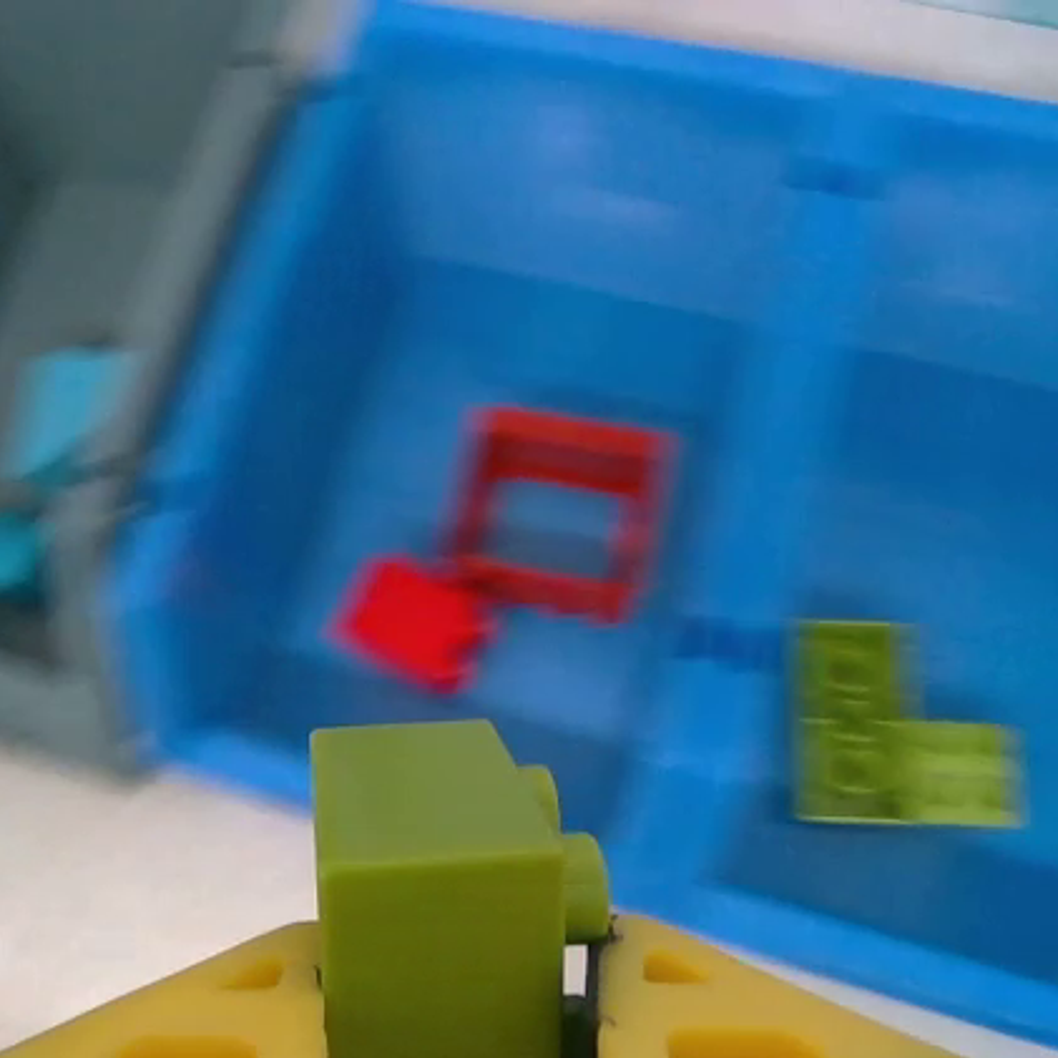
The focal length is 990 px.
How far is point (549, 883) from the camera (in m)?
0.08
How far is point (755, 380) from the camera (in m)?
0.25
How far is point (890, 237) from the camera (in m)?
0.31
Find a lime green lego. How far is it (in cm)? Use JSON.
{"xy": [438, 968], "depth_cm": 7.6}
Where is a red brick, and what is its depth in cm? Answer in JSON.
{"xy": [415, 619], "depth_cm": 31.8}
